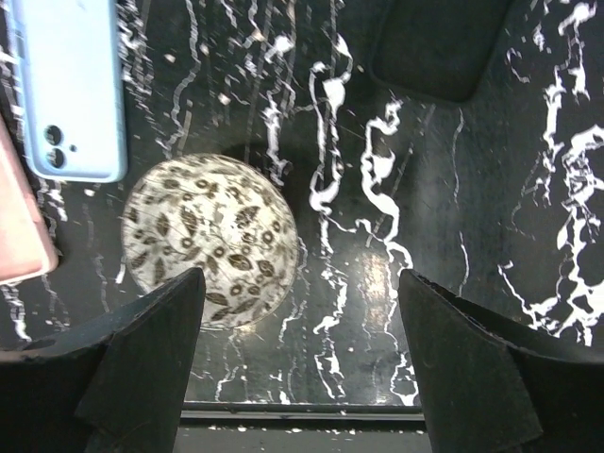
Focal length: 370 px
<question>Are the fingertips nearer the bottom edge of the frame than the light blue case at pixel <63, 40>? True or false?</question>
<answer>true</answer>
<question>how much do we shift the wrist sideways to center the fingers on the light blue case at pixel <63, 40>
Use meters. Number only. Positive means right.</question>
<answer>-0.176</answer>
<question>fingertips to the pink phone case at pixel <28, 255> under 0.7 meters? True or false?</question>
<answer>true</answer>
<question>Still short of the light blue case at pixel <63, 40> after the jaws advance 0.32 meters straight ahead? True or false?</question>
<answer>false</answer>
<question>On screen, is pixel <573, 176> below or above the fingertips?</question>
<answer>above</answer>
